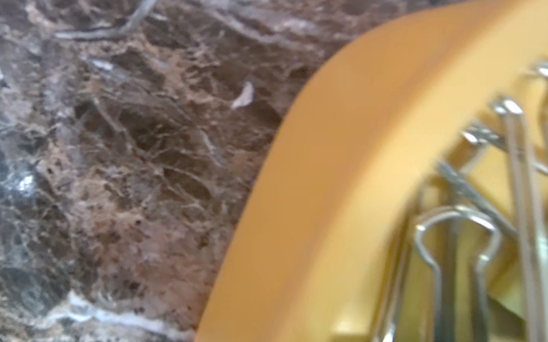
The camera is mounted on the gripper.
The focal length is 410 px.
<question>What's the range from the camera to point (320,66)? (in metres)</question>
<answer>Looks like 0.107 metres.</answer>
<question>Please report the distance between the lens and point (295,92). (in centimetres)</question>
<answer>I'd say 10.8 centimetres.</answer>
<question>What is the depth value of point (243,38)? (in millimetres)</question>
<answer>I'd estimate 100 millimetres.</answer>
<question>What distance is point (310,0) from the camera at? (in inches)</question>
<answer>Point (310,0) sits about 4.0 inches away.</answer>
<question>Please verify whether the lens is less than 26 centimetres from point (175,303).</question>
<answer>yes</answer>
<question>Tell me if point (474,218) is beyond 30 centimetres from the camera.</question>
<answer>no</answer>
